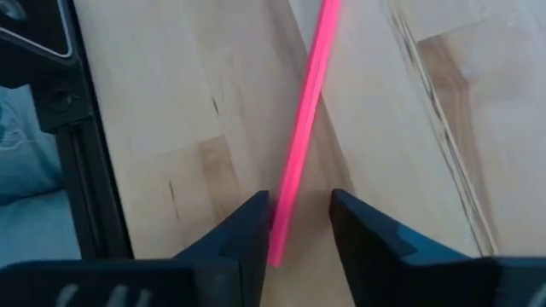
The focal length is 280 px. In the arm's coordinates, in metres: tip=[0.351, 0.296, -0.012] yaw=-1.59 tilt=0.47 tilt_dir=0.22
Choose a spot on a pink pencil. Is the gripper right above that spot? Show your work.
Pink pencil: at (327, 22)
Where the gripper would land: (304, 201)
Offset right in the image ≈ 0.010 m
Offset up in the image ≈ 0.066 m
Image right, in the arm's axes = (cos(yaw), sin(yaw)) = (cos(-1.59), sin(-1.59)) = (-0.019, -1.000)
Image up, in the arm's axes = (-sin(yaw), cos(yaw)) = (1.000, -0.019)
Move = offset right · image right + offset up · image up = 0.010 · (-0.019, -1.000) + 0.066 · (1.000, -0.019) = (0.066, -0.011) m
Target = tip + move = (0.351, 0.296) + (0.066, -0.011) = (0.417, 0.285) m
Distance to move = √(0.066² + (-0.011)²) = 0.067 m
Lined up (within 0.02 m)? 0.067 ≥ 0.02, so no
